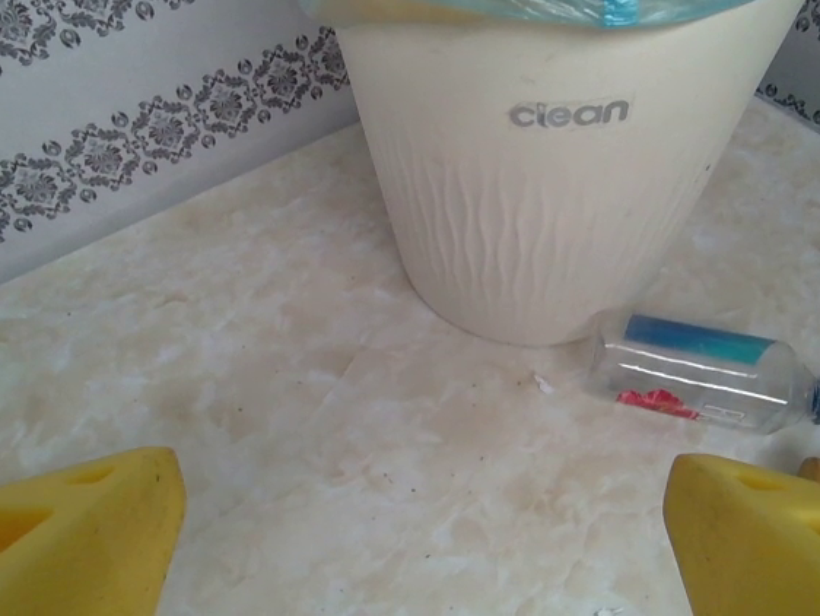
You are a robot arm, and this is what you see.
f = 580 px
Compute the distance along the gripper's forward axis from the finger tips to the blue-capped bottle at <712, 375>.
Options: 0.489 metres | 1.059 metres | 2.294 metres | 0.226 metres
0.226 metres
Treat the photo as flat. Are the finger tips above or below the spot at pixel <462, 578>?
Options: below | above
above
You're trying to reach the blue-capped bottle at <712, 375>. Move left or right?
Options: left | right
right
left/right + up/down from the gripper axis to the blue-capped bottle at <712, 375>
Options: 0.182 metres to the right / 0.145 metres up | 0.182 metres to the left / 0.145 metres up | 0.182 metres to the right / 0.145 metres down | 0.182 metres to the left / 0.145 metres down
0.182 metres to the right / 0.145 metres down
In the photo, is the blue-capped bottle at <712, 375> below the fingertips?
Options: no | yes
no
